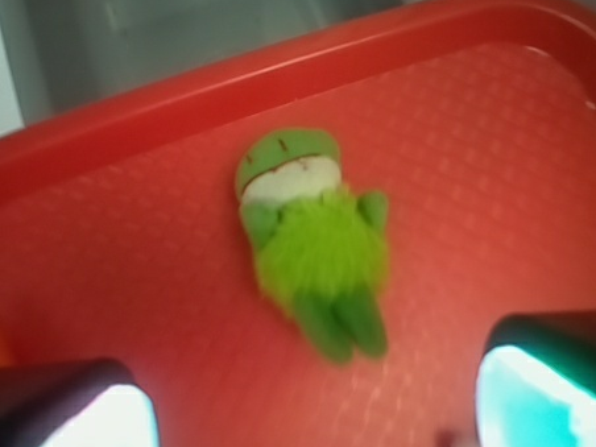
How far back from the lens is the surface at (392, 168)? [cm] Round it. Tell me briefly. Close to 16 centimeters.
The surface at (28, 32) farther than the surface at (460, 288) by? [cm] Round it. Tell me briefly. Around 3 centimeters deeper.
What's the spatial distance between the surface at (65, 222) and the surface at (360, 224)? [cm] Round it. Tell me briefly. Roughly 11 centimeters.
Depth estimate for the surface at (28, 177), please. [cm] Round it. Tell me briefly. About 15 centimeters.
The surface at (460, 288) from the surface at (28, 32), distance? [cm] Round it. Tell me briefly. Just about 20 centimeters.
